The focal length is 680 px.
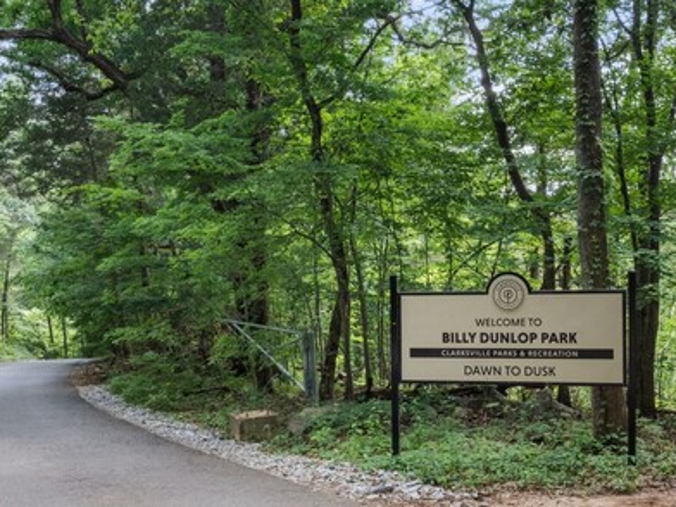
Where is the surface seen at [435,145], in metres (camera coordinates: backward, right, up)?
(-9.53, 1.38, 1.52)

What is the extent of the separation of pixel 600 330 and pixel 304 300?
633 centimetres

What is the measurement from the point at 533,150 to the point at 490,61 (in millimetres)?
1457

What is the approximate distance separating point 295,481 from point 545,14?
224 inches

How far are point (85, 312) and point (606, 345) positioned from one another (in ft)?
40.4

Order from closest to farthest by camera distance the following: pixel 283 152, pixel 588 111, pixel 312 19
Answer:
pixel 588 111
pixel 312 19
pixel 283 152

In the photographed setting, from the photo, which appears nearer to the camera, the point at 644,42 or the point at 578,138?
the point at 578,138

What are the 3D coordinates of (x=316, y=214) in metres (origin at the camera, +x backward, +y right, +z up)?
(-9.33, -0.29, 0.53)

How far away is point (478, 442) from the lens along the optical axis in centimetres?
693

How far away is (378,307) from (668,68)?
594cm

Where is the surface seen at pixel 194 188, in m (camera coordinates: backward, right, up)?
(-9.90, -2.07, 0.93)

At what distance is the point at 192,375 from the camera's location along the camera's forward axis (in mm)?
11801

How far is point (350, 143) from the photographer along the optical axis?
9.32 m

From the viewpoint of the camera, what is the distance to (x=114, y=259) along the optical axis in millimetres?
12173

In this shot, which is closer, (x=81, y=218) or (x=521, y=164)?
(x=521, y=164)

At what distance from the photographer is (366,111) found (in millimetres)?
9093

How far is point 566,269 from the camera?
1122cm

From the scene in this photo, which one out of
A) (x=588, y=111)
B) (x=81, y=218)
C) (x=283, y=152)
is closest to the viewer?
(x=588, y=111)

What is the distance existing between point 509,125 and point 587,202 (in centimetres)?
347

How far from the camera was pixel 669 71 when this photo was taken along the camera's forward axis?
9378 mm

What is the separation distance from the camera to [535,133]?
9.43 m

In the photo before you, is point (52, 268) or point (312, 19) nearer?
point (312, 19)

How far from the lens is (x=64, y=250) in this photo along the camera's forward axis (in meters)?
14.8
